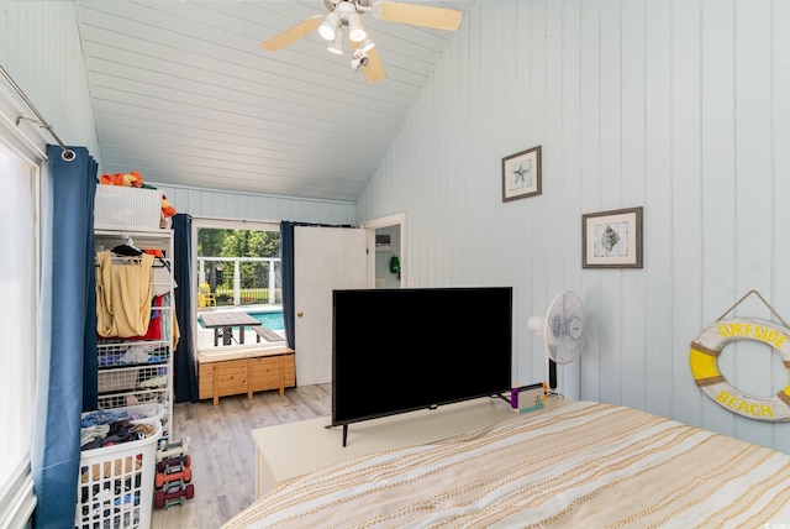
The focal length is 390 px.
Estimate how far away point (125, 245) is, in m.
2.586
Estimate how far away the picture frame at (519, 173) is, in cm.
246.3
